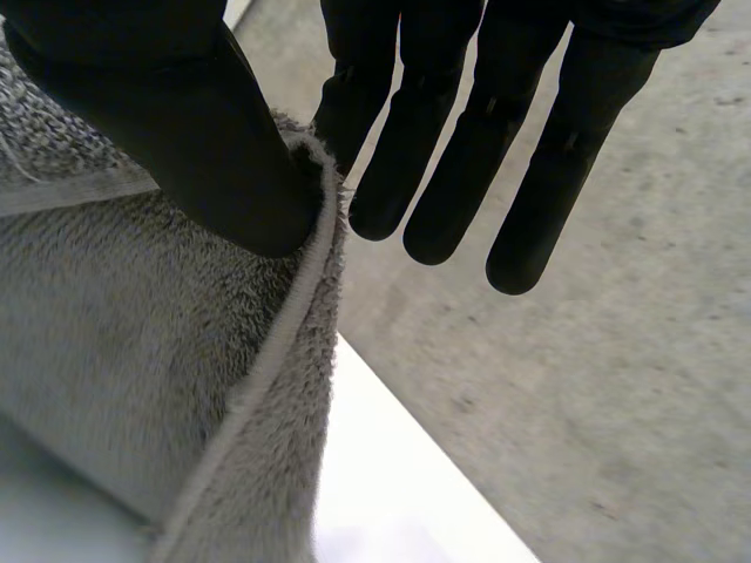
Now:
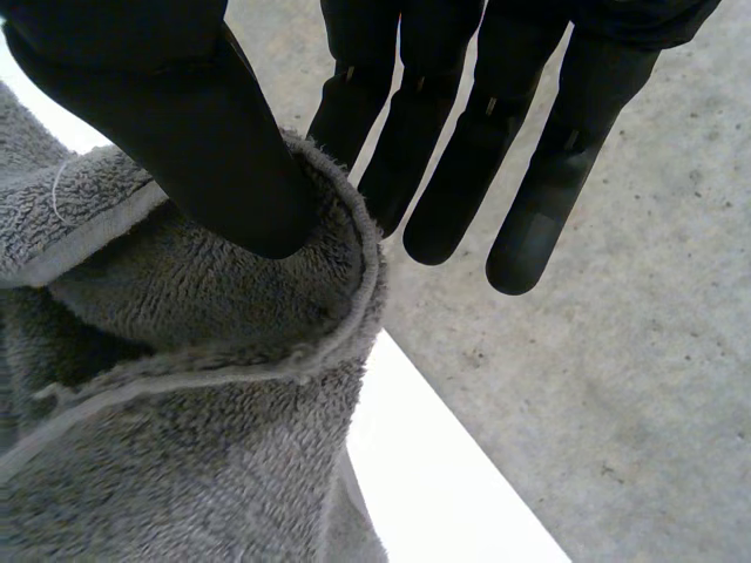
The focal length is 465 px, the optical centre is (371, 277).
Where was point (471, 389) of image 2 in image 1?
[462, 434]
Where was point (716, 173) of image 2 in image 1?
[655, 218]
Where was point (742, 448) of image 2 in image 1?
[723, 478]
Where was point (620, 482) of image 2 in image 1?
[613, 519]
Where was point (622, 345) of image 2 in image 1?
[594, 383]
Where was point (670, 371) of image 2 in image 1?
[642, 405]
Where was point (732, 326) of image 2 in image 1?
[694, 358]
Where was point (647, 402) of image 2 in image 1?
[625, 437]
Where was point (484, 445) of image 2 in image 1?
[480, 487]
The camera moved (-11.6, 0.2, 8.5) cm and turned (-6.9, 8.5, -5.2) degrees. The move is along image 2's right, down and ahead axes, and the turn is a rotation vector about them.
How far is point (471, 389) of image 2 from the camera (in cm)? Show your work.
Match in image 1: (462, 434)
Lens distortion: small
With the camera's turn undone = (462, 434) rotated by (6.9, -8.5, 5.2) degrees = (379, 376)
Disparity in x = 379 - 471 = -92 px
Pixels from centre = 379 - 371 = 8 px
Depth = (focal length * move right - pixels from centre * move ahead) / disparity = (465 * (-11.6) - 8 * 8.5) / (-92) = (-5394 - 68) / (-92) = -5462 / (-92) = 59.4 cm
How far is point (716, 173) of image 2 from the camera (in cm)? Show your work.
Match in image 1: (655, 218)
Lens distortion: small
With the camera's turn undone = (655, 218) rotated by (6.9, -8.5, 5.2) degrees = (578, 188)
Disparity in x = 578 - 716 = -138 px
Pixels from centre = 578 - 371 = 207 px
Depth = (focal length * move right - pixels from centre * move ahead) / disparity = (465 * (-11.6) - 207 * 8.5) / (-138) = (-5394 - 1759.5) / (-138) = -7153.5 / (-138) = 51.8 cm
